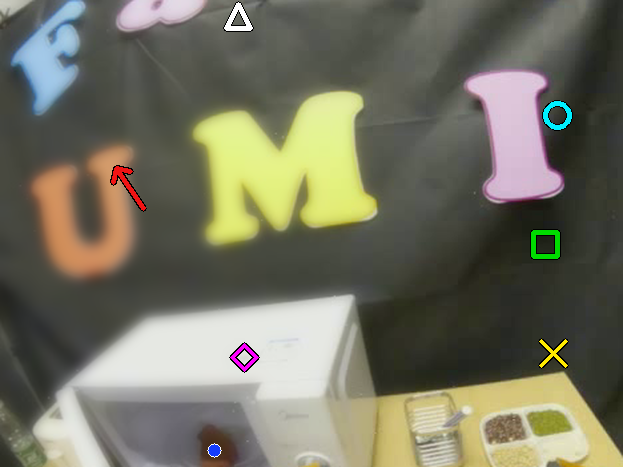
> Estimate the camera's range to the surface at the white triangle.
33.9 inches
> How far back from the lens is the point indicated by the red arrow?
36.1 inches
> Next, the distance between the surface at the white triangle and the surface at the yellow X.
44.8 inches
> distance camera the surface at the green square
30.8 inches
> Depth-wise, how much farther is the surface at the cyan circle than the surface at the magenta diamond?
7.5 inches
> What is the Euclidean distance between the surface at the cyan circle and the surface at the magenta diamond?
30.2 inches
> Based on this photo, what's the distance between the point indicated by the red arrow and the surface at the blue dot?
27.8 inches
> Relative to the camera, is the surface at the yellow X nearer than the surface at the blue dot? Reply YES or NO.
NO
